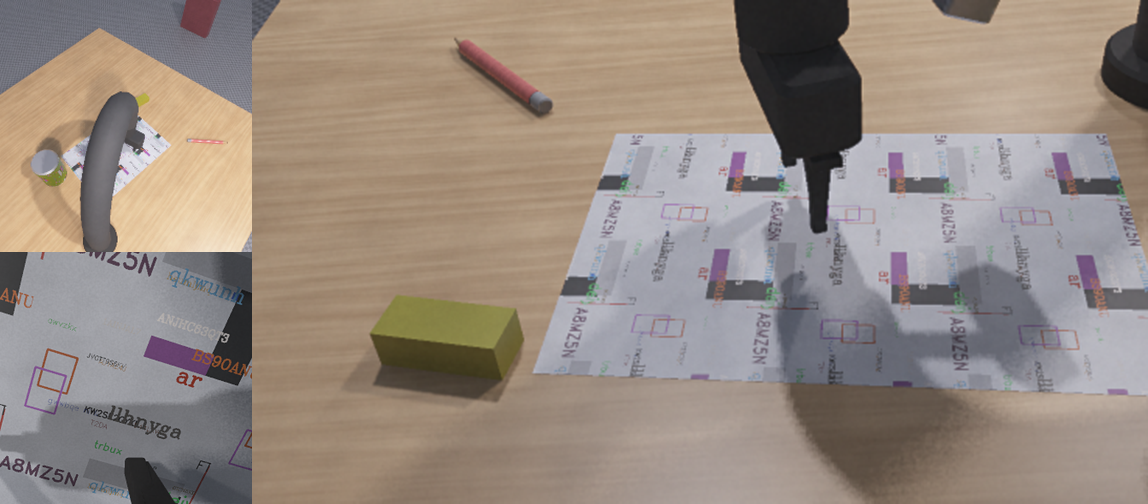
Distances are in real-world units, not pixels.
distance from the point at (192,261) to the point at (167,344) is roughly 3.0 cm
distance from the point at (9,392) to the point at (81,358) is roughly 3.3 cm
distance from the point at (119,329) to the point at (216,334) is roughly 3.7 cm
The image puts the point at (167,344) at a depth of 13.3 cm.
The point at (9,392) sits 12.8 cm from the camera.
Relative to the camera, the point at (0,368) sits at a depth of 12.5 cm.
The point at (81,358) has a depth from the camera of 12.9 cm.
